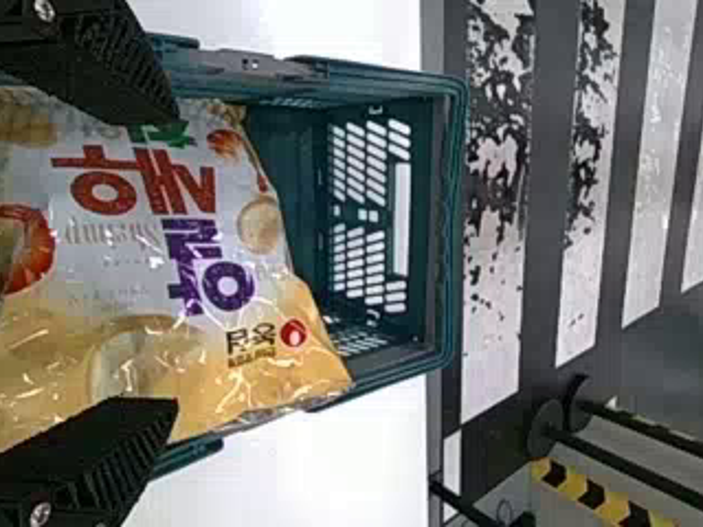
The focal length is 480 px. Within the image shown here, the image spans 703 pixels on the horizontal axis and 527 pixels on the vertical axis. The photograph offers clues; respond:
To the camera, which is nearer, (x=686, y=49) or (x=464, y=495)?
(x=464, y=495)

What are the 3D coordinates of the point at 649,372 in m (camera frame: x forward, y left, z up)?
(3.241, -2.050, -0.751)

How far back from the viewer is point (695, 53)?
2.769 m

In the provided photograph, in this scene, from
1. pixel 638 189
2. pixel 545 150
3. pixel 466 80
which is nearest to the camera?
pixel 466 80

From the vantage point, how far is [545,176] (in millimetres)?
2026

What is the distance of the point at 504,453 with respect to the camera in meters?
2.219

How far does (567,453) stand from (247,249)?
2.633m

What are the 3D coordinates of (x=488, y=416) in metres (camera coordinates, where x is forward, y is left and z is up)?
(2.084, -0.603, -0.671)

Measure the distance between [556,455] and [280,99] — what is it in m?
2.585

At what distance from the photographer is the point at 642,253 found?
2.813 m

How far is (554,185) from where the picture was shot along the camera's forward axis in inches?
81.81

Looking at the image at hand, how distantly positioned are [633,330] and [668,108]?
1330 mm

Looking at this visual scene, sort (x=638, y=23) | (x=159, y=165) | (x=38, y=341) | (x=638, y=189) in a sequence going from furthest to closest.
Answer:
(x=638, y=189)
(x=638, y=23)
(x=159, y=165)
(x=38, y=341)

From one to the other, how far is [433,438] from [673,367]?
8.892ft

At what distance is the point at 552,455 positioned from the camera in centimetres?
242.7

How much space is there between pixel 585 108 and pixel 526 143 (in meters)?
0.476

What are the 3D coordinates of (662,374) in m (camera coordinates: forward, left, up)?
(3.422, -2.263, -0.810)

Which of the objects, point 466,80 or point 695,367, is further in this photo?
point 695,367

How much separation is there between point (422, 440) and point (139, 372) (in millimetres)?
473

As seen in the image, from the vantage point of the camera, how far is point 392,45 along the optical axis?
1.467 feet

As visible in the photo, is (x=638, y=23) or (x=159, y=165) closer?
(x=159, y=165)

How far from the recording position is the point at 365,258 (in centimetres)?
41.0

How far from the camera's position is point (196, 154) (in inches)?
11.10
